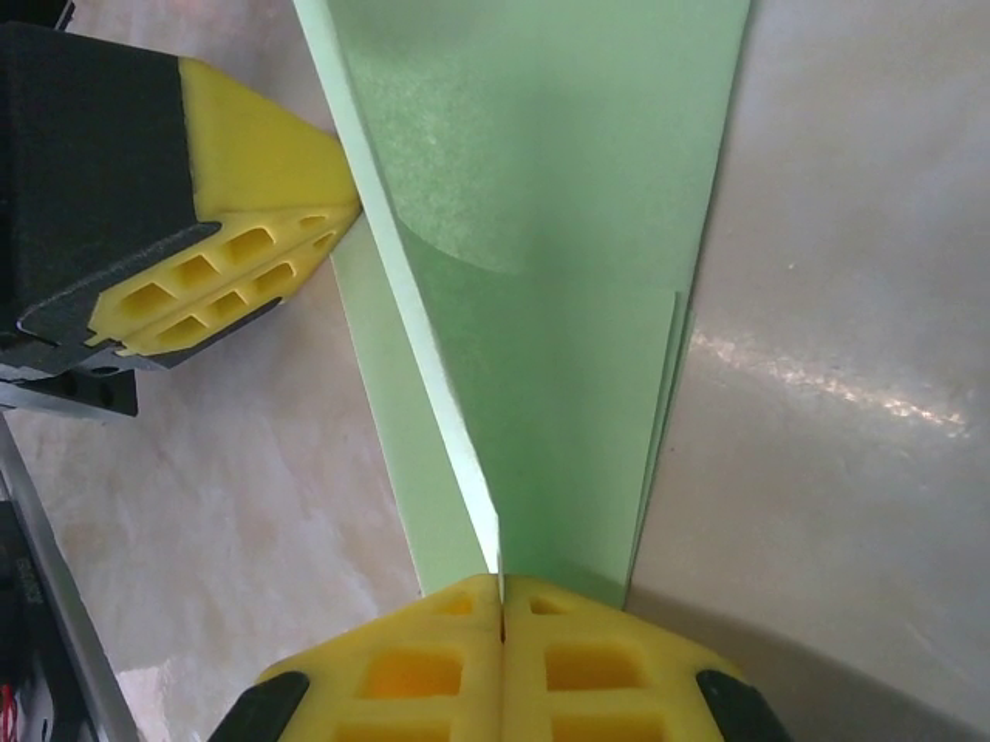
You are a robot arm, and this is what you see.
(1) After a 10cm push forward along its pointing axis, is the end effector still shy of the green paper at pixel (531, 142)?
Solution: No.
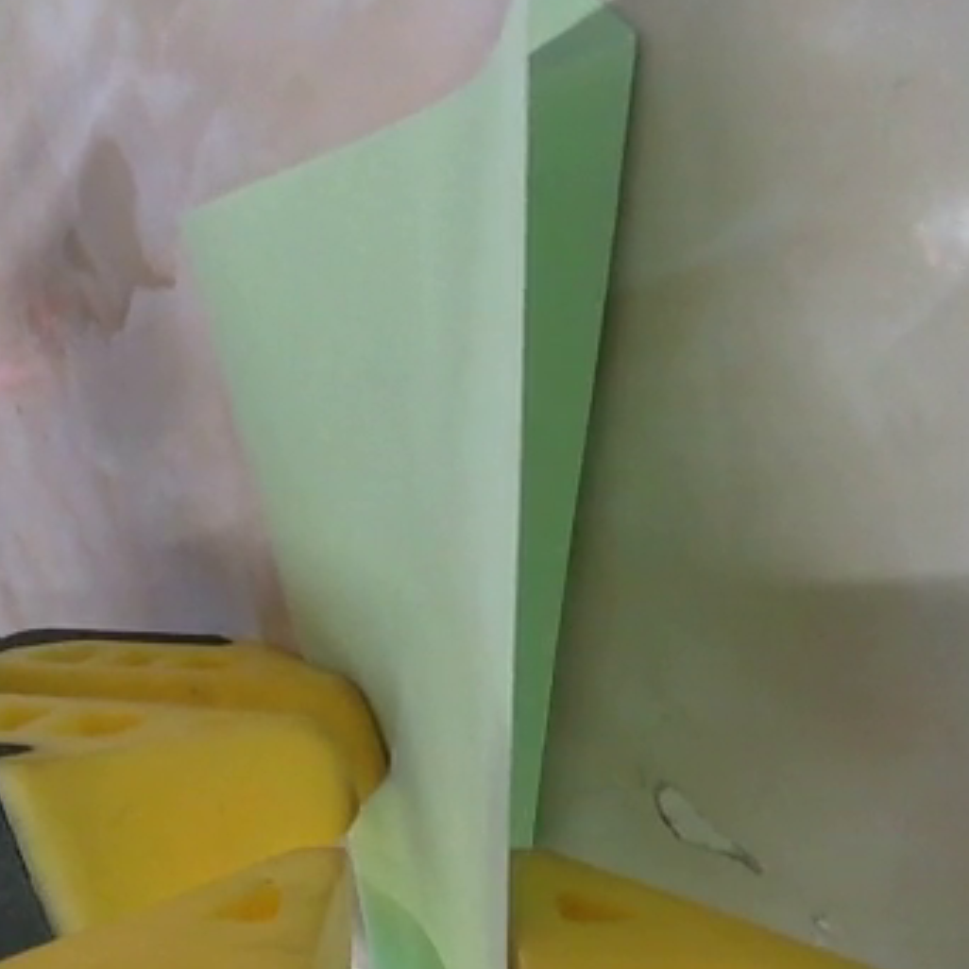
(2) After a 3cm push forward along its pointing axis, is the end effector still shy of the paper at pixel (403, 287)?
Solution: Yes.
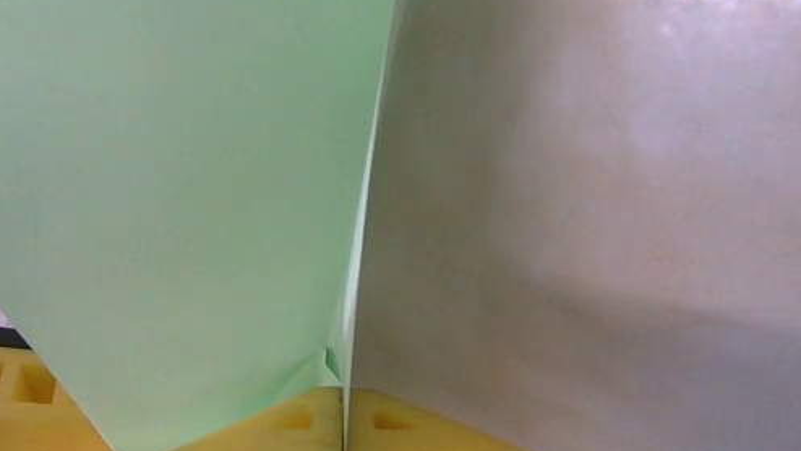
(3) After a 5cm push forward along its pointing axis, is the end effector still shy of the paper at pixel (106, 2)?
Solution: No.
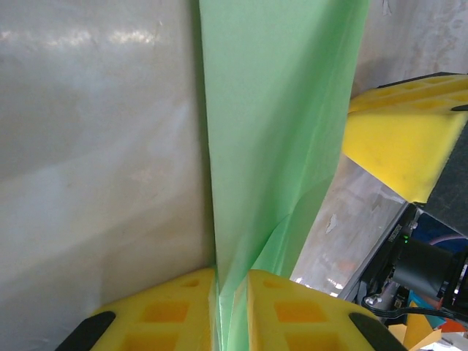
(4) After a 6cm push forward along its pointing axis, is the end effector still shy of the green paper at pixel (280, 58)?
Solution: No.
